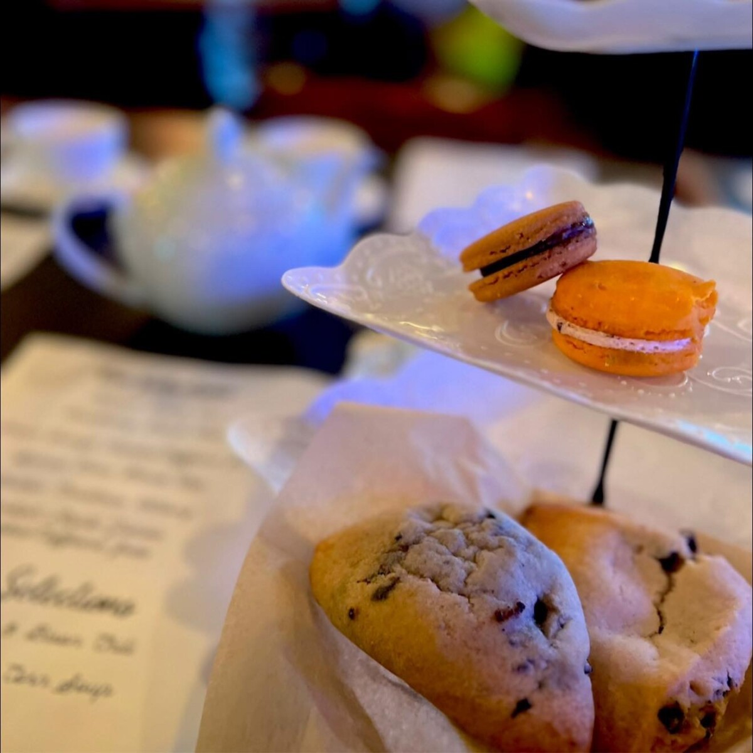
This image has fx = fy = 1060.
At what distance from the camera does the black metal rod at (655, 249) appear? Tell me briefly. Maybe 366 millimeters.
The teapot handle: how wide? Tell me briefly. 54 millimeters wide.
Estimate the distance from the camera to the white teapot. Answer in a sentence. The white teapot sits about 577 millimeters away.
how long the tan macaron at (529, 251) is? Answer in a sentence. It measures roughly 43 millimeters.
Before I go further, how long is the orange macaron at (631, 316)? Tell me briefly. About 50 millimeters, I think.
